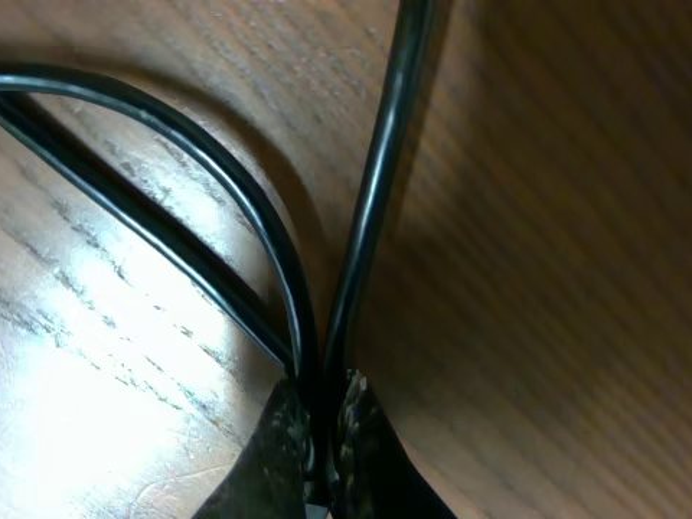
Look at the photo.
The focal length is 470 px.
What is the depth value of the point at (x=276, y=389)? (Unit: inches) 3.6 in
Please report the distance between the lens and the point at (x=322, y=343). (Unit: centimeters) 9.3 cm
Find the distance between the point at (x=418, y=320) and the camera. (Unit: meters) 0.095 m
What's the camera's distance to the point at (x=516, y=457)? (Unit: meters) 0.106 m
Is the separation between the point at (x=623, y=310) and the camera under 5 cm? Nope
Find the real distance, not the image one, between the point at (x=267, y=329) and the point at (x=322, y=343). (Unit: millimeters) 11 mm
